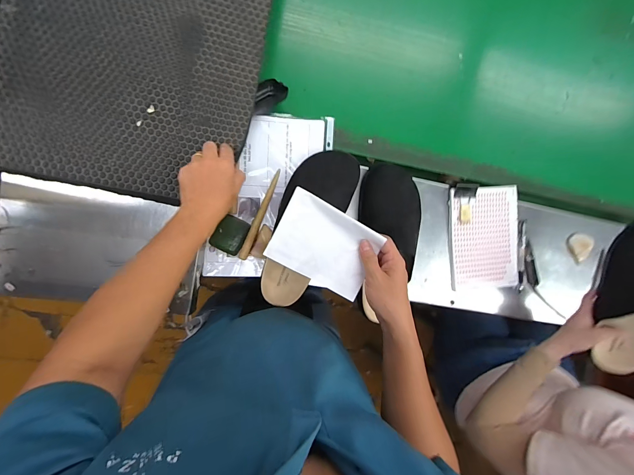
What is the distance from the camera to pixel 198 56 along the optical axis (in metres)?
0.479

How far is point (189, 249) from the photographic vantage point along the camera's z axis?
380 mm

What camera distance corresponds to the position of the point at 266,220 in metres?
0.557

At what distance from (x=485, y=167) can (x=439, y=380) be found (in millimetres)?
607

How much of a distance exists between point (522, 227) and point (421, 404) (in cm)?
46.5

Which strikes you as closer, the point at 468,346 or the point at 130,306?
the point at 130,306

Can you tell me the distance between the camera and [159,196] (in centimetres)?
48.0

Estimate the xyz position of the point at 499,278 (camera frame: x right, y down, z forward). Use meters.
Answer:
(0.391, 0.087, 0.634)

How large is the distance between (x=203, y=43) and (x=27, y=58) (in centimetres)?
25.5

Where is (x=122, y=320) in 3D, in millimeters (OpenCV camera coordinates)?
(-197, 84, 301)

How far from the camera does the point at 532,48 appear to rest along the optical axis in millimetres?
821

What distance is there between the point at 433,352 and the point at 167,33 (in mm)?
983

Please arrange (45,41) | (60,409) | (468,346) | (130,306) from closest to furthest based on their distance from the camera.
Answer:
(60,409)
(130,306)
(45,41)
(468,346)

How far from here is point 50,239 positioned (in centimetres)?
47.3

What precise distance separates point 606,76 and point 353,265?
2.601 feet

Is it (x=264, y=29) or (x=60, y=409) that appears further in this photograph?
(x=264, y=29)

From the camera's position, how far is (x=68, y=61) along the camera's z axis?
0.450 m

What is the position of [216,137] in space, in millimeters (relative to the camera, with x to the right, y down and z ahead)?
(-166, -165, 489)

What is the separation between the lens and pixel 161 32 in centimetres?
47.1

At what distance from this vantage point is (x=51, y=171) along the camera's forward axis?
0.455 meters

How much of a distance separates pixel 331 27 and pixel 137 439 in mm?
707

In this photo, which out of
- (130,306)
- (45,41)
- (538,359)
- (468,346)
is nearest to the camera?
(130,306)

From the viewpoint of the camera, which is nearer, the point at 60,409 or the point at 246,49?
the point at 60,409
